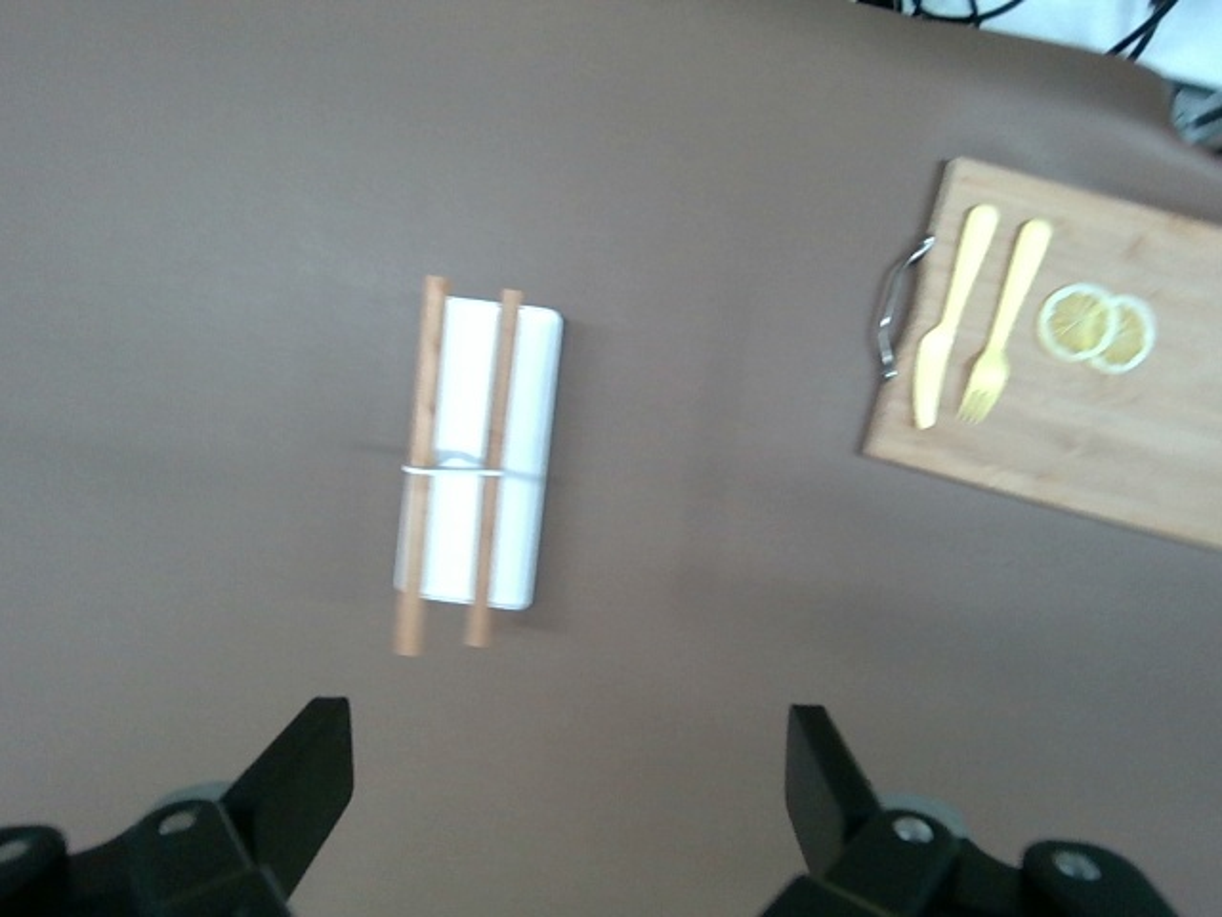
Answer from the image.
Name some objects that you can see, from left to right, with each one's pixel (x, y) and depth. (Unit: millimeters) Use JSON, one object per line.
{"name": "wooden stick", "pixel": [409, 621], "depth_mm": 476}
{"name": "white rectangular tray", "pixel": [470, 327], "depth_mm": 563}
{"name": "wooden stick", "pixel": [480, 616], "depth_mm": 511}
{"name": "yellow knife", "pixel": [934, 348], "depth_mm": 569}
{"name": "yellow fork", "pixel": [988, 381], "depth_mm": 569}
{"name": "lemon slice", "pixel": [1079, 321], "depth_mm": 571}
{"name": "lemon slice", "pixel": [1135, 337], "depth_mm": 575}
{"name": "wooden cutting board", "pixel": [1142, 447], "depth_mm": 586}

